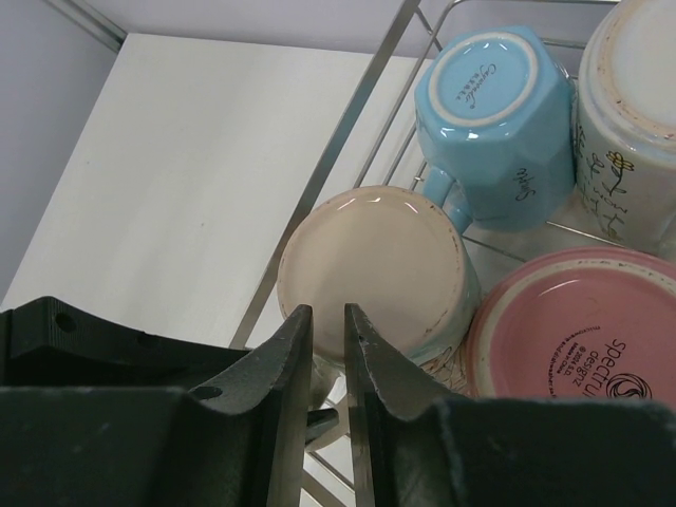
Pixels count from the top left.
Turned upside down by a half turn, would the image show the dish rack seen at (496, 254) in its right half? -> no
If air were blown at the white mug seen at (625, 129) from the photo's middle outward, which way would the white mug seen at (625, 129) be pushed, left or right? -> right
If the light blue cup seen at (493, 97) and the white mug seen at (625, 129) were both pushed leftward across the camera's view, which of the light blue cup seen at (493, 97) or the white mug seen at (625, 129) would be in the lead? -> the light blue cup
